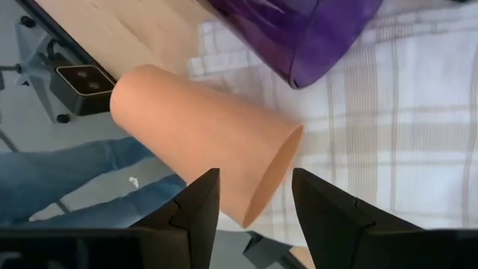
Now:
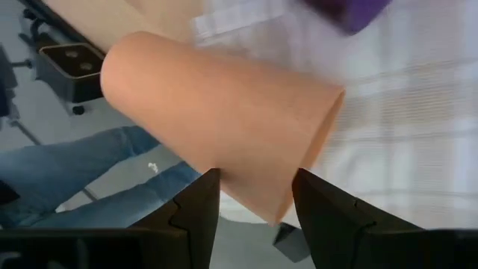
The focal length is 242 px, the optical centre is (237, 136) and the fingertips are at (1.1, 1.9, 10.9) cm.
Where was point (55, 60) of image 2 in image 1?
[68, 78]
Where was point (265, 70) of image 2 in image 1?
[244, 105]
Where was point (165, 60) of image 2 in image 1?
[166, 91]
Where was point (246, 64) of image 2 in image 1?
[229, 99]
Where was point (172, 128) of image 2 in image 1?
[168, 144]
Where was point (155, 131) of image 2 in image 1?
[151, 145]
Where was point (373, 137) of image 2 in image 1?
[321, 162]
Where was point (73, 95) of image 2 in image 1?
[79, 109]
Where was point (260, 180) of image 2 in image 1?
[235, 190]
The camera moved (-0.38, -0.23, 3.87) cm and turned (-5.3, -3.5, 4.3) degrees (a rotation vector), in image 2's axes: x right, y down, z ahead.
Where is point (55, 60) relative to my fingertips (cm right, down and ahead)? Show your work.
Match in image 1: (68, 78)
Lens distortion: small
With the camera's turn undone = (68, 78) rotated by (5.3, 3.5, -4.3) degrees = (81, 69)
Disparity in x = 81 − 55 = 26 px
Pixels from centre = 81 − 237 = -156 px
Depth = (focal length × move right − pixels from centre × move ahead) / disparity = (242 × (-0.38) − (-156) × 3.87) / 26 = (-91.96 − (-603.72)) / 26 = 511.76 / 26 = 19.7 cm
Right of the camera ≈ -15.0 cm
Down from the camera ≈ -6.3 cm
From the fingertips = (right, down, depth) − fingertips = (-15.0, -6.3, 19.7) − (1.1, 1.9, 10.9) = (-16.1, -8.2, 8.8) cm
If I closed now, would that point be between the fingertips? no
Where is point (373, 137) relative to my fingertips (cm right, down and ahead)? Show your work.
Match in image 1: (321, 162)
Lens distortion: small
With the camera's turn undone = (321, 162) rotated by (5.3, 3.5, -4.3) degrees = (338, 133)
Disparity in x = 338 − 373 = -35 px
Pixels from centre = 338 − 237 = 101 px
Depth = (focal length × move right − pixels from centre × move ahead) / disparity = (242 × (-0.38) − 101 × 3.87) / (-35) = (-91.96 − 390.87) / (-35) = -482.83 / (-35) = 13.8 cm
Right of the camera = (x − centre x) × depth / focal length = (373 − 237) × 13.8 / 242 = 7.8 cm
Down from the camera = (y − centre y) × depth / focal length = (137 − 136) × 13.8 / 242 = 0.1 cm
From the fingertips = (right, down, depth) − fingertips = (7.8, 0.1, 13.8) − (1.1, 1.9, 10.9) = (6.7, -1.8, 2.9) cm
If I closed now, would that point be between the fingertips? no
